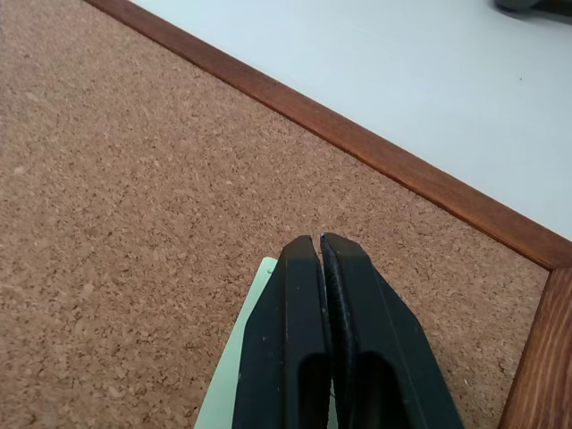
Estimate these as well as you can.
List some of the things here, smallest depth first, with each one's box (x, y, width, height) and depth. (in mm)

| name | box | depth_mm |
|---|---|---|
| light green paper | [195, 257, 82, 172] | 91 |
| wood framed cork board | [0, 0, 572, 429] | 130 |

